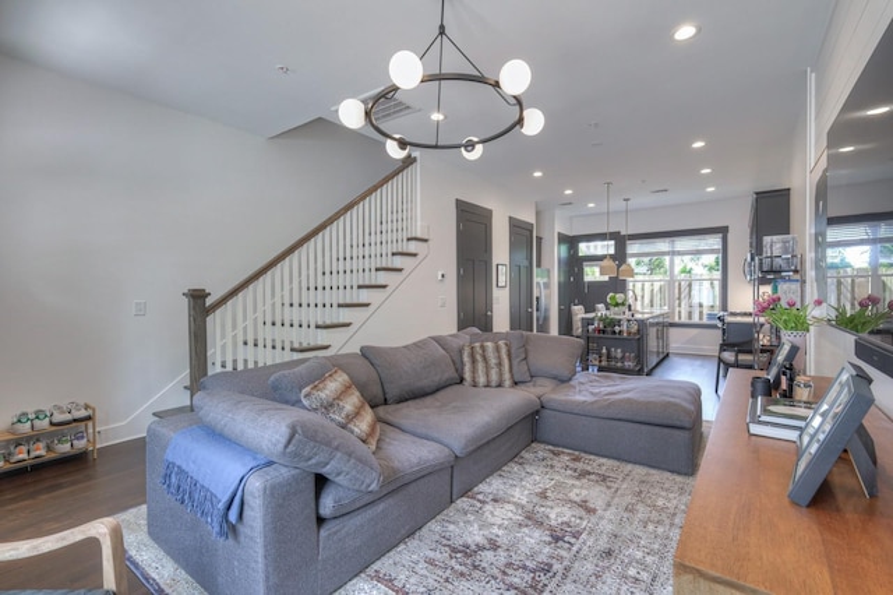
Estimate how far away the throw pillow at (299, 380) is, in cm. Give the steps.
Edge pixels: (317, 357), (281, 403)
Real span ≈ 31.9 cm
Span in the image = √((317 − 281)² + (403 − 357)²) = 58 px
Focal length ≈ 420 px
Depth = focal length × real span ÷ span in the image = 420 × 31.9 ÷ 58 = 231.0 cm
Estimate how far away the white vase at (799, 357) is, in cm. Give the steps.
Edge pixels: (798, 331), (797, 374)
Real span ≈ 22.5 cm
Span in the image = √((798 − 797)² + (374 − 331)²) = 43 px
Depth = focal length × real span ÷ span in the image = 420 × 22.5 ÷ 43 = 219.8 cm
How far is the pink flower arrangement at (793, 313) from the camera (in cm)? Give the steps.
Edge pixels: (754, 312), (819, 318)
Real span ≈ 35.1 cm
Span in the image = √((819 − 754)² + (318 − 312)²) = 65 px
Depth = focal length × real span ÷ span in the image = 420 × 35.1 ÷ 65 = 226.8 cm
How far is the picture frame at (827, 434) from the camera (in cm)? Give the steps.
Edge pixels: (866, 372), (866, 496)
Real span ≈ 28.8 cm
Span in the image = 496 − 372 = 124 px
Depth = focal length × real span ÷ span in the image = 420 × 28.8 ÷ 124 = 97.5 cm
